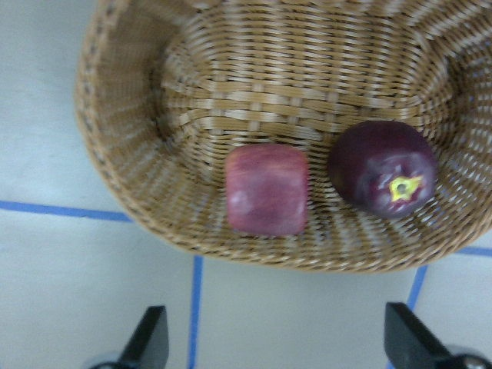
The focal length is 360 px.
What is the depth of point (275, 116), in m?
0.32
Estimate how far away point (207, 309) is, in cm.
40.0
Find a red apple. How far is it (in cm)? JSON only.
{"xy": [265, 173], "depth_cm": 26.4}
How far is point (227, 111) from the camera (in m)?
0.32
